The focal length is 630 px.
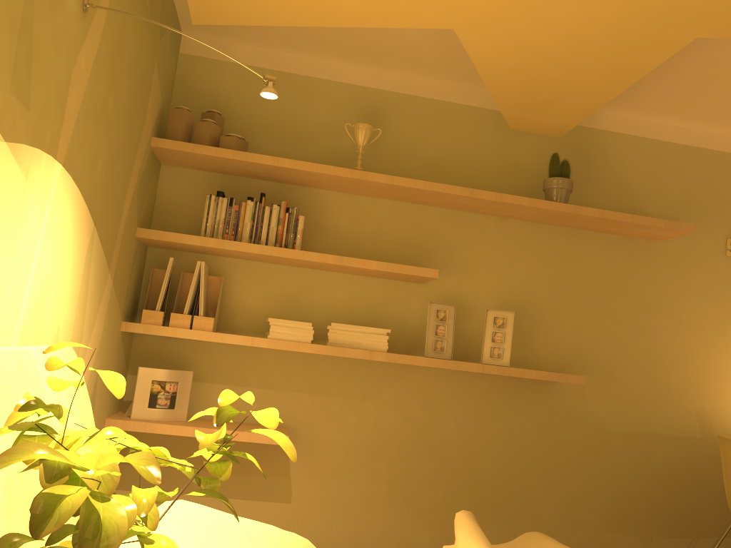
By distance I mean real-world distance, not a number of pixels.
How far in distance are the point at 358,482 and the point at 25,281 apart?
195 centimetres

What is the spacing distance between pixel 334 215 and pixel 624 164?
1.61 m

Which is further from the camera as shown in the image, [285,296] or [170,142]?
[285,296]

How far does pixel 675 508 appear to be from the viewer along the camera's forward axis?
3.28m

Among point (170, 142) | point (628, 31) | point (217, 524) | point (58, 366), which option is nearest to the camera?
point (58, 366)

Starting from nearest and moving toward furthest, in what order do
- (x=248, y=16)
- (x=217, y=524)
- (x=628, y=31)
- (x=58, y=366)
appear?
1. (x=58, y=366)
2. (x=217, y=524)
3. (x=628, y=31)
4. (x=248, y=16)

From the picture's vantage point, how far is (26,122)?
1408 millimetres

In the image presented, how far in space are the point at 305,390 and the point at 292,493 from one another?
0.48m

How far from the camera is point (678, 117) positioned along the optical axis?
3389 mm

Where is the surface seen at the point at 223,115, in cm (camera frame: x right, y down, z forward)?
(-70, -78, 309)

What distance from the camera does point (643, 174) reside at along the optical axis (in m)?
3.43

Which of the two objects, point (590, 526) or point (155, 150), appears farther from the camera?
point (590, 526)

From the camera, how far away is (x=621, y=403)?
328 cm

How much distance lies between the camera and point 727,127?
3.44 metres

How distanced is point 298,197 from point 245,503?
1.47m

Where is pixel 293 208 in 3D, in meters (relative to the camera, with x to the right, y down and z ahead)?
(-0.33, -0.30, 2.87)

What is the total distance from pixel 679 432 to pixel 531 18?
233cm

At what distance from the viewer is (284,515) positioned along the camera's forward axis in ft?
9.69

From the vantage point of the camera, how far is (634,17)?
2071mm

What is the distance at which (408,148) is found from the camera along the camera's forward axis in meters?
3.23

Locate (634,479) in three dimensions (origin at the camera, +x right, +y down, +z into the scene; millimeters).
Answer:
(1381, 1055, 3253)

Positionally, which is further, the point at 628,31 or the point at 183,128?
the point at 183,128

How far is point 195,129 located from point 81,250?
1063 millimetres
